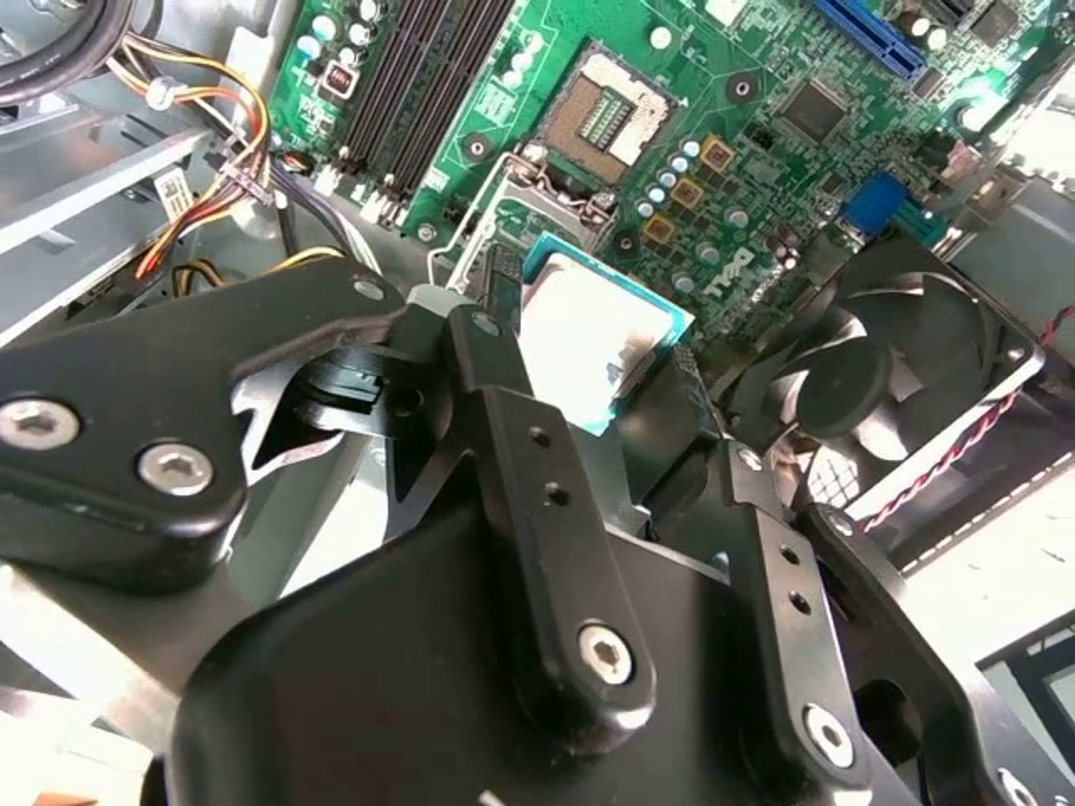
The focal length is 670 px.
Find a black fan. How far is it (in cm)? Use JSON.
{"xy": [897, 356], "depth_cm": 20.1}
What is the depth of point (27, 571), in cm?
6.1
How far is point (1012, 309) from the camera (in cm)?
21.4
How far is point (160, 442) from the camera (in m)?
0.067
